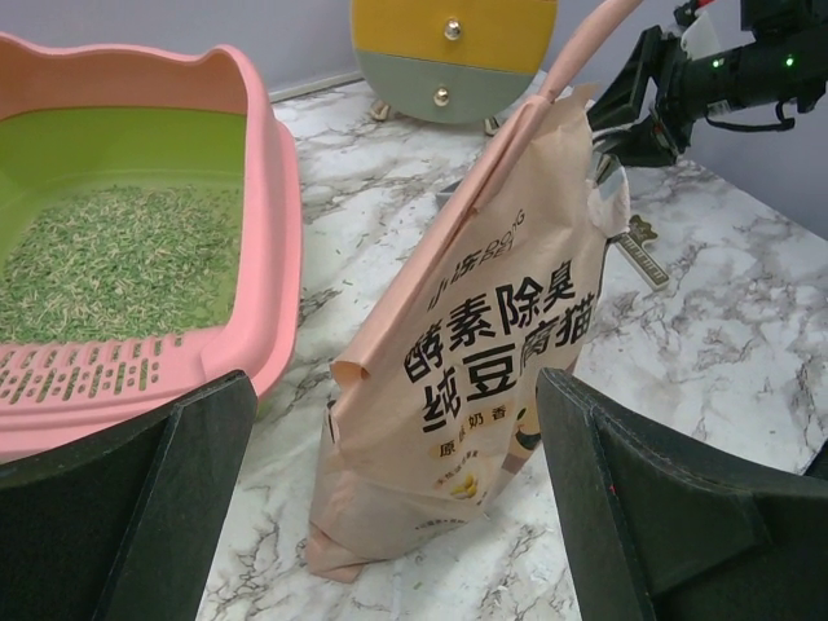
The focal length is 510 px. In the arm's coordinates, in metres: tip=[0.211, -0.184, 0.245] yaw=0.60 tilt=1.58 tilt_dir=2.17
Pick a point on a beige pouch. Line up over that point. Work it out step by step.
Beige pouch: pixel (492, 324)
Spot straight below the gripper: (365, 580)
Gap right in the image ≈ 0.047 m
Gap up in the image ≈ 0.063 m
Image right, in the arm's axes = (cos(yaw), sin(yaw)) = (cos(0.60), sin(0.60)) = (0.825, 0.565)
Image up, in the arm's axes = (-sin(yaw), cos(yaw)) = (-0.565, 0.825)
Move = gap right × image right + gap up × image up = 0.047 × (0.825, 0.565) + 0.063 × (-0.565, 0.825) = (0.003, 0.079) m
Target = tip + move = (0.211, -0.184) + (0.003, 0.079) = (0.214, -0.105) m
Distance to move = √(0.003² + 0.079²) = 0.079 m
Already lined up (within 0.02 m)? 0.079 ≥ 0.02, so no
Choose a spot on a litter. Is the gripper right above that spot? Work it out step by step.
Litter: pixel (117, 265)
Spot straight below the gripper: (365, 580)
Gap right in the image ≈ -0.234 m
Gap up in the image ≈ 0.242 m
Image right, in the arm's axes = (cos(yaw), sin(yaw)) = (cos(0.60), sin(0.60)) = (0.825, 0.565)
Image up, in the arm's axes = (-sin(yaw), cos(yaw)) = (-0.565, 0.825)
Move = gap right × image right + gap up × image up = -0.234 × (0.825, 0.565) + 0.242 × (-0.565, 0.825) = (-0.330, 0.067) m
Target = tip + move = (0.211, -0.184) + (-0.330, 0.067) = (-0.119, -0.117) m
Distance to move = √((-0.330)² + 0.067²) = 0.337 m
Lined up (within 0.02 m)? 0.337 ≥ 0.02, so no
